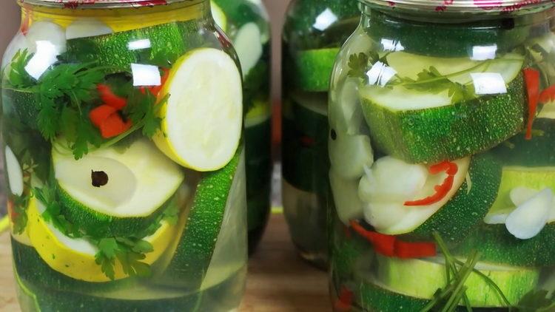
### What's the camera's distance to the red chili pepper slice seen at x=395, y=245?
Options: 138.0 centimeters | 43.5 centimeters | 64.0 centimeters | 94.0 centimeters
43.5 centimeters

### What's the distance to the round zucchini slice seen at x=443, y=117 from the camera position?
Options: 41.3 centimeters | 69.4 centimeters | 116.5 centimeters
41.3 centimeters

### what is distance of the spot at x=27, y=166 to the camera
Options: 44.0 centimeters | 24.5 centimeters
44.0 centimeters

